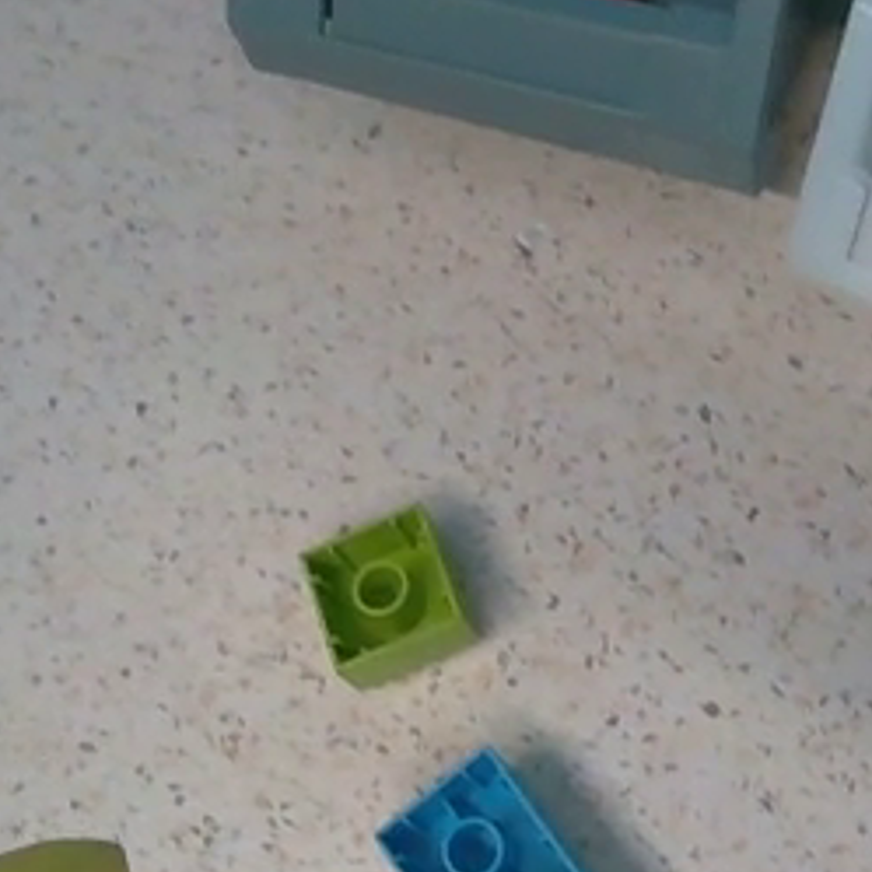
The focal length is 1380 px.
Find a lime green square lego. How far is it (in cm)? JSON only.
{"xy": [383, 586], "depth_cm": 32.7}
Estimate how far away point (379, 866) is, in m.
0.313
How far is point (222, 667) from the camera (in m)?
0.342
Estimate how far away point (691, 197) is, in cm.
37.4
